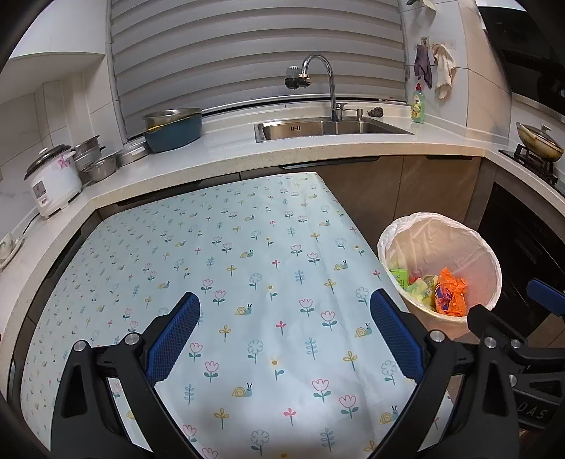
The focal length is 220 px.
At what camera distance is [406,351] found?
2.66 inches

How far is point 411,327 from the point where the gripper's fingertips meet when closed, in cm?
7.9

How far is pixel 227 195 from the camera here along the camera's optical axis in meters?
0.492

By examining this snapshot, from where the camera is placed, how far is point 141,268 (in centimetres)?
31.7

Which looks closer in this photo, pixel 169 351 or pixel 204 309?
pixel 169 351

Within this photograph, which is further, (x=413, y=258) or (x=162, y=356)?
(x=413, y=258)

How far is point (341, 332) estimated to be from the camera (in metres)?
0.202

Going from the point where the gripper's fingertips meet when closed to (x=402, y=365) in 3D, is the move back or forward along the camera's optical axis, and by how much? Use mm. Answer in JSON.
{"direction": "back", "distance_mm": 63}

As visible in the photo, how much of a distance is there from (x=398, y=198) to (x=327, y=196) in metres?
0.402

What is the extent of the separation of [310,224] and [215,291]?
188 millimetres

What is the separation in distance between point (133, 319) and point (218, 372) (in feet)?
0.503

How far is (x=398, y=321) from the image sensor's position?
7.9 cm

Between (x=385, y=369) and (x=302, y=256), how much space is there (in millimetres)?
186

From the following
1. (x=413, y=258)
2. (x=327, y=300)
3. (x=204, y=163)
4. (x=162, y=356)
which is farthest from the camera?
(x=204, y=163)

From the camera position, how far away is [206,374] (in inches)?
6.87

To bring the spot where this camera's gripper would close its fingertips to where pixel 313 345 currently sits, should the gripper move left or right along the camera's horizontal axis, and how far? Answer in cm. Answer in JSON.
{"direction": "right", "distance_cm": 3.1}

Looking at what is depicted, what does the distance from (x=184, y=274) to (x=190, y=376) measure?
0.518 ft

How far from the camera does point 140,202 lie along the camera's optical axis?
0.540 meters

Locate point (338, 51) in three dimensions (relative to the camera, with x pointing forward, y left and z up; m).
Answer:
(0.831, -0.288, 0.933)

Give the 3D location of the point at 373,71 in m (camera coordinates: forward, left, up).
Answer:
(0.908, -0.510, 0.891)

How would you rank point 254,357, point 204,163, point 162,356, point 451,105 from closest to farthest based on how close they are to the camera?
1. point 162,356
2. point 254,357
3. point 204,163
4. point 451,105

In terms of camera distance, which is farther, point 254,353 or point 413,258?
point 413,258

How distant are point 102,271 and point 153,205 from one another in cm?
25.2

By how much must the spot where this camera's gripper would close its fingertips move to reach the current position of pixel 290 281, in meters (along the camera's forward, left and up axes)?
(0.137, -0.009, -0.031)

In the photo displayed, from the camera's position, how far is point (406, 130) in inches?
27.45

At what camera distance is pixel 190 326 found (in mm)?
97

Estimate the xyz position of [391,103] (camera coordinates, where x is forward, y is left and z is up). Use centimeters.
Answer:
(101.4, -63.9, 74.2)
